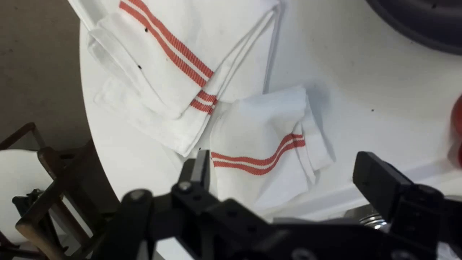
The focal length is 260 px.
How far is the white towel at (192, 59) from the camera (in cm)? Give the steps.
Real size ≈ 20.2 cm
Endpoints: (96, 59), (267, 59)
Size in pixels = 267 − 96 = 171 px
Depth = focal length × real size / size in pixels = 260 × 20.2 / 171 = 30.7 cm
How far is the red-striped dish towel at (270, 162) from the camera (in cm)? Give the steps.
Real size ≈ 15.3 cm
Endpoints: (254, 96), (281, 203)
Size in pixels = √((281 − 254)² + (203 − 96)²) = 110 px
Depth = focal length × real size / size in pixels = 260 × 15.3 / 110 = 36.2 cm
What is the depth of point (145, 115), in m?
0.340
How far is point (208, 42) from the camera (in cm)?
31.5
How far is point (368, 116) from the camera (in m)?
0.342
